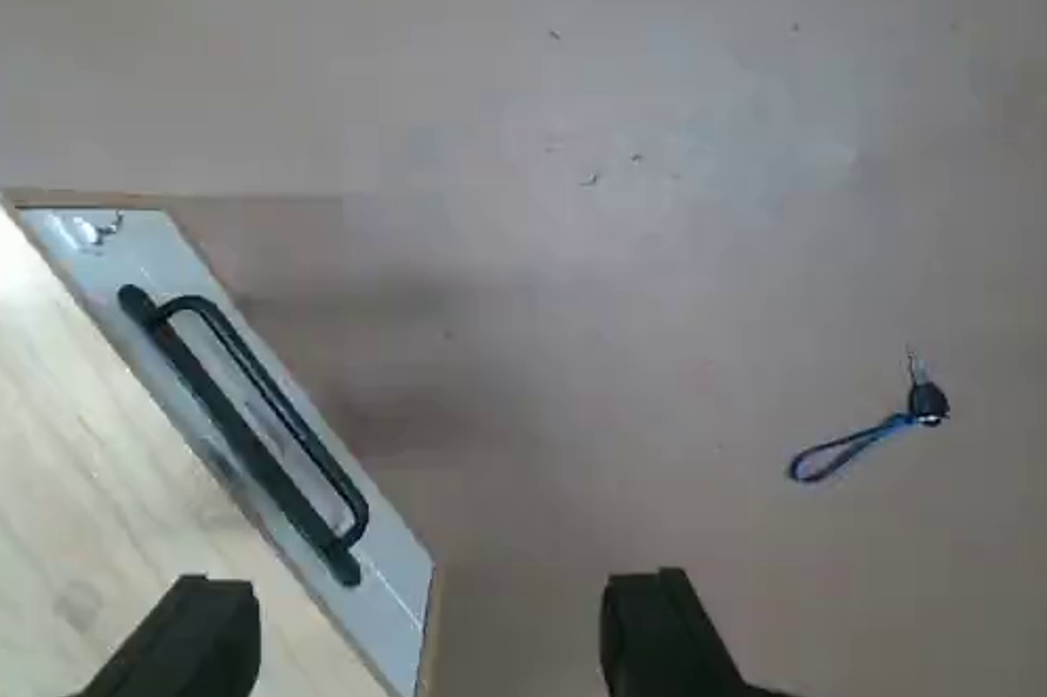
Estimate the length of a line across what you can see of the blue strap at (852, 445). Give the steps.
True span ~ 10.0 cm
Edges: (789, 477), (909, 417)
Span in the image = sqrt((909 - 789)**2 + (477 - 417)**2) = 134 px
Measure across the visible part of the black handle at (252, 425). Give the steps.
True span ~ 3.9 cm
Edges: (229, 444), (288, 399)
Span in the image = sqrt((288 - 229)**2 + (444 - 399)**2) = 74 px
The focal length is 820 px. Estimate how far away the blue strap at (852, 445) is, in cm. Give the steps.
Distance = focal length * true span / span in the image = 820 * 10.0 / 134 = 61.2 cm
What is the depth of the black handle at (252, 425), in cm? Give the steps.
Distance = focal length * true span / span in the image = 820 * 3.9 / 74 = 43.2 cm
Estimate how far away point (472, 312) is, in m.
0.59
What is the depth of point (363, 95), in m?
0.57
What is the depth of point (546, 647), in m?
0.63
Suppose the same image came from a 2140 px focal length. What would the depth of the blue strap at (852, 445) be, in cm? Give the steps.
Distance = focal length * true span / span in the image = 2140 * 10.0 / 134 = 159.7 cm
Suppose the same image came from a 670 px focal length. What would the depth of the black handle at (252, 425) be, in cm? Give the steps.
Distance = focal length * true span / span in the image = 670 * 3.9 / 74 = 35.3 cm
